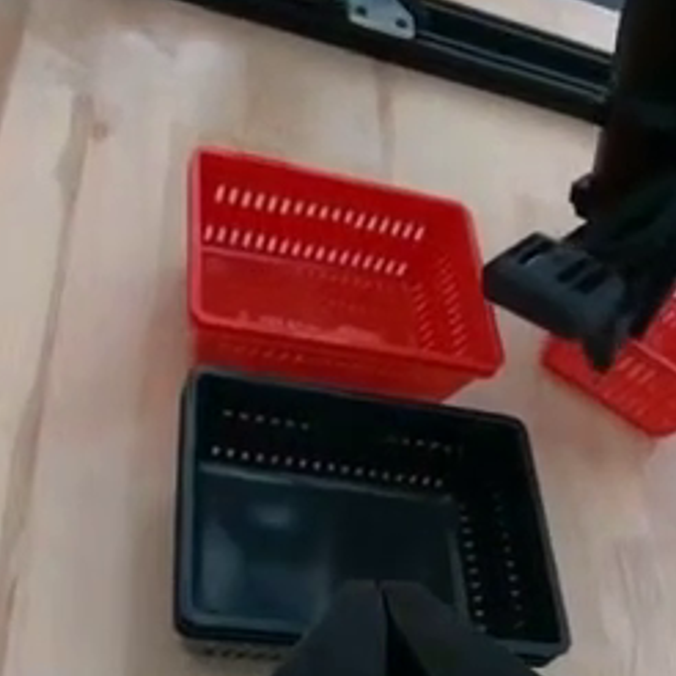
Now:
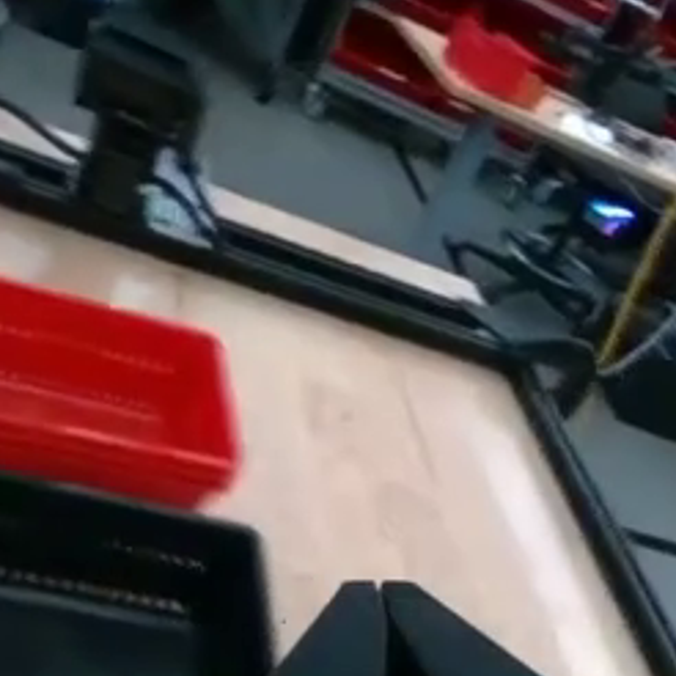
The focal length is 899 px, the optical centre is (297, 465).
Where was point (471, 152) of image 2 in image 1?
out of view
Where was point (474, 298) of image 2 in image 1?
out of view
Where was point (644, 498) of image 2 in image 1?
out of view
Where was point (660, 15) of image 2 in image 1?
out of view
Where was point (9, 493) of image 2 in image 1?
[297, 396]
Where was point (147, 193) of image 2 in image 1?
out of view
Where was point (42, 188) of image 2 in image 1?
out of view
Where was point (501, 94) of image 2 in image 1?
out of view
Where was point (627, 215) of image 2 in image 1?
out of view
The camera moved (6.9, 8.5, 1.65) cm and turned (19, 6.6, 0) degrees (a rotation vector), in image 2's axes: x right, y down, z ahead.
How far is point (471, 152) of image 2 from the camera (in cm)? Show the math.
Same point in image 1: out of view, so can't triangulate
Depth by eye ≈ 272.5 cm
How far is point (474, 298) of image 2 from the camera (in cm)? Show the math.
Same point in image 1: out of view, so can't triangulate
Depth by eye ≈ 83.6 cm
